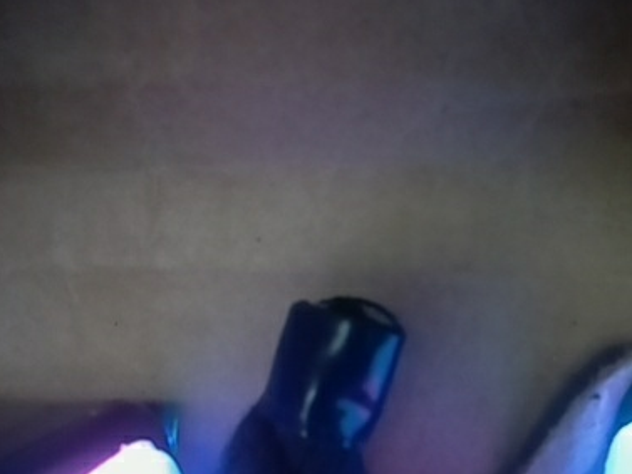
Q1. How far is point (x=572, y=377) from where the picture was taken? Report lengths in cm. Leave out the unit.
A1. 6.2

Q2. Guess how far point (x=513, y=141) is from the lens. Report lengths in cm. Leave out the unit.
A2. 6.0

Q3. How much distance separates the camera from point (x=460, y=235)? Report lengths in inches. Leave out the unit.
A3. 2.5

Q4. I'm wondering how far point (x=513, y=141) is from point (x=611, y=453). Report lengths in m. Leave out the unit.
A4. 0.039

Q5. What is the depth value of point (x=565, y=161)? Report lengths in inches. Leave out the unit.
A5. 2.4

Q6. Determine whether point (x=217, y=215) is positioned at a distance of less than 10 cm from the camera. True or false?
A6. True.

